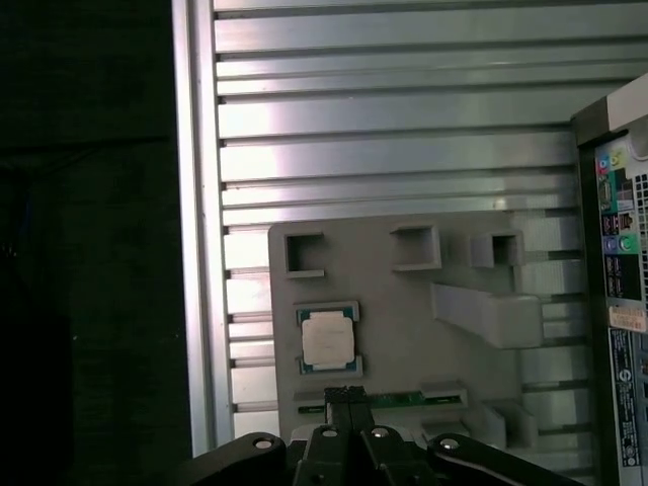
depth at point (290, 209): 36.6 cm.
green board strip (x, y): (394, 402)
